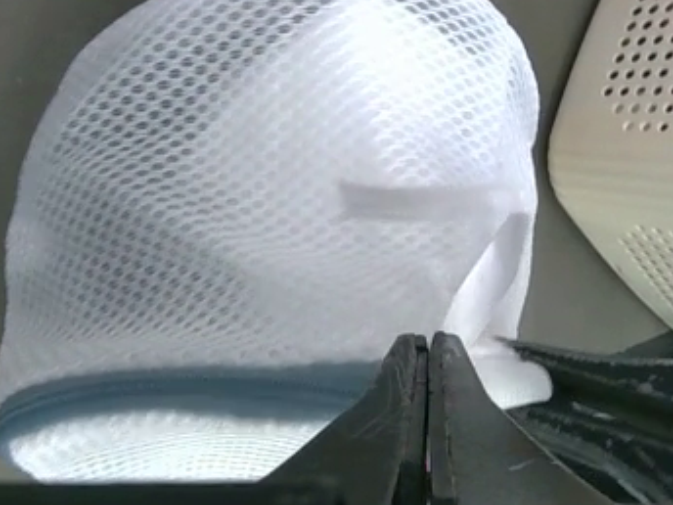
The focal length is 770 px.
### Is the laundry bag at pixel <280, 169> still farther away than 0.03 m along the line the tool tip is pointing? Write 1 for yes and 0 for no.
1

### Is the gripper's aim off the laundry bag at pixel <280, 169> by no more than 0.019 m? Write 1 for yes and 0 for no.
0

